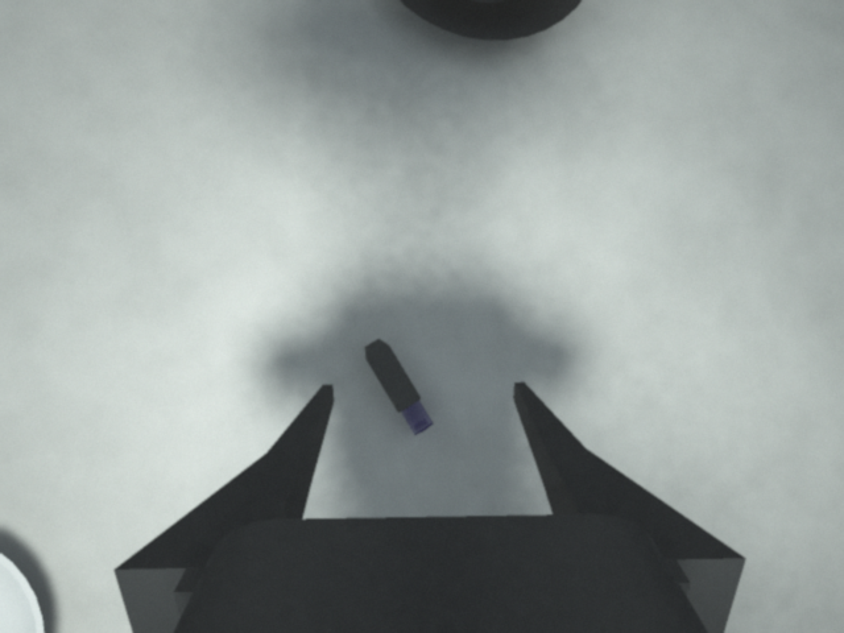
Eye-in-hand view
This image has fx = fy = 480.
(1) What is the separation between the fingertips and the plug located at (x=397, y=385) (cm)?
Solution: 9.3
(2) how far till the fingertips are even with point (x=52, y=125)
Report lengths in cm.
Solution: 14.1
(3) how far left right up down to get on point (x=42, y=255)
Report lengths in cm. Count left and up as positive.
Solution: 20.1, 2.3
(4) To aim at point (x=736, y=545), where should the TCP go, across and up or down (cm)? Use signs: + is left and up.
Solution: -18.2, -13.9
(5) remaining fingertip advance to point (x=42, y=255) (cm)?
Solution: 10.9
